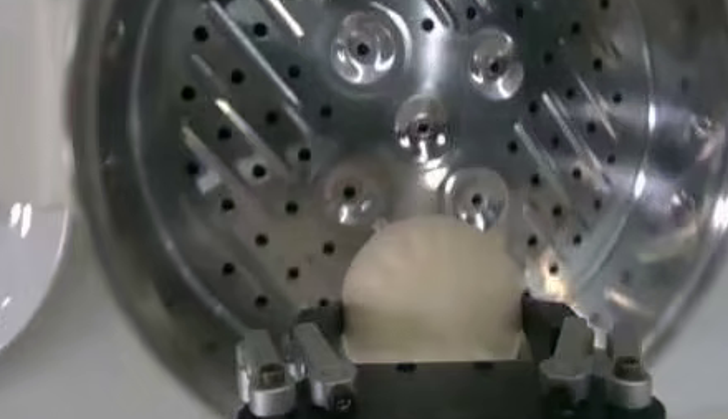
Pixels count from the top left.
Give me the depth of the point at (17, 391). (Unit: centimetres) Digits only. 43.5
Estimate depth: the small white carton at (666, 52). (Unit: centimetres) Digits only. not in frame
Locate the perforated tray with one point. (417, 131)
Now find how far the point at (528, 108) is from the point at (550, 130). (Unit: centimetres) Digits only. 1.8
